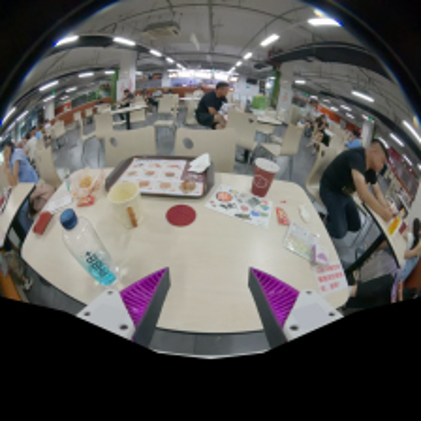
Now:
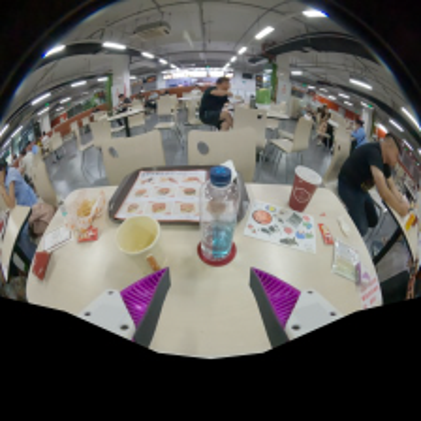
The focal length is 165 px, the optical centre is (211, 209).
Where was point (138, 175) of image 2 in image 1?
[132, 161]
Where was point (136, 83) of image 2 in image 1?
[141, 79]
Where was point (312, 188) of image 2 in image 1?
[270, 176]
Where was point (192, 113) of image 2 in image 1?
[190, 114]
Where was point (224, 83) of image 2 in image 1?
[220, 89]
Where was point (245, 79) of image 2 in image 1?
[249, 84]
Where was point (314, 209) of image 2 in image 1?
[275, 196]
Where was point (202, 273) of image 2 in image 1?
[166, 229]
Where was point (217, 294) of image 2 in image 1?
[174, 244]
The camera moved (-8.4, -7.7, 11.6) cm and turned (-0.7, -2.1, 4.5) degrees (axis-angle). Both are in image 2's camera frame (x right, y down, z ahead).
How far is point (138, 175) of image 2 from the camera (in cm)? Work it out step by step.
Match in image 1: (132, 161)
Lens distortion: too large to triangulate
Estimated depth ≈ 59.7 cm
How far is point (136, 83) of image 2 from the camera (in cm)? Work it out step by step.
Match in image 1: (141, 79)
Lens distortion: too large to triangulate
Estimated depth ≈ 495.5 cm
